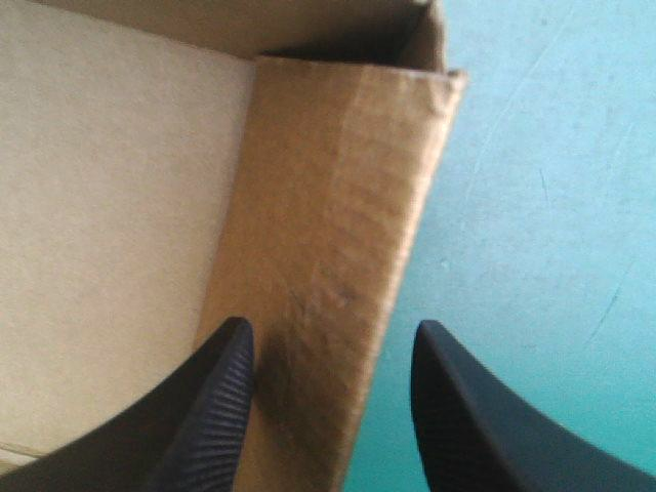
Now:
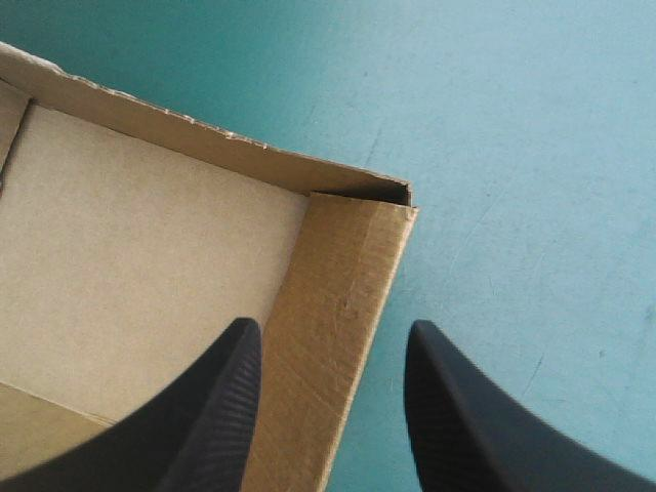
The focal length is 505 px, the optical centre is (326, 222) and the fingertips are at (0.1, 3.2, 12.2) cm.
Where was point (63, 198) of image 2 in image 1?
out of view
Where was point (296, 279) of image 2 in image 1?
[238, 225]
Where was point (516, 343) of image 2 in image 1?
[579, 273]
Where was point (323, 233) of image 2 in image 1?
[270, 139]
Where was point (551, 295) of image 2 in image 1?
[641, 193]
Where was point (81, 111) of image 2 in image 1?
out of view
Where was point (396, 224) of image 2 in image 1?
[404, 128]
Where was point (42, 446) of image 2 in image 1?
out of view
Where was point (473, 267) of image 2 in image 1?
[515, 156]
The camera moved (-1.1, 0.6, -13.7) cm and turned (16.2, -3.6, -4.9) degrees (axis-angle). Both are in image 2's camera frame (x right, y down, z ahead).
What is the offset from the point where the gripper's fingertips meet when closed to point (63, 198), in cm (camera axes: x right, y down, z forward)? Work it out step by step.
In image 1: out of view, so can't triangulate
Estimated depth ≈ 32.2 cm
Right of the camera ≈ -16.6 cm
Down from the camera ≈ -1.5 cm
From the fingertips = (right, down, depth) - fingertips = (-16.6, -1.5, 32.2) - (0.1, 3.2, 12.2) = (-16.7, -4.7, 20.0) cm
Between the fingers? no
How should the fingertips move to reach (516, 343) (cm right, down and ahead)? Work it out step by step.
In image 1: (579, 273)
Lens distortion: small
Without the rotation = (579, 273) rotated by (-16.2, 3.6, 4.9) degrees = (630, 457)
Parallax in x = 630 - 516 = 114 px
Pixels from centre = 630 - 326 = 304 px
Depth = (focal length * move right - pixels from centre * move ahead) / parallax = (505 * (-1.1) - 304 * (-13.7)) / 114 = (-555.5 - (-4164.8)) / 114 = 3609.3 / 114 = 31.7 cm
Right of the camera ≈ 11.7 cm
Down from the camera ≈ 7.5 cm
From the fingertips = (right, down, depth) - fingertips = (11.7, 7.5, 31.7) - (0.1, 3.2, 12.2) = (11.6, 4.3, 19.5) cm
Between the fingers? no
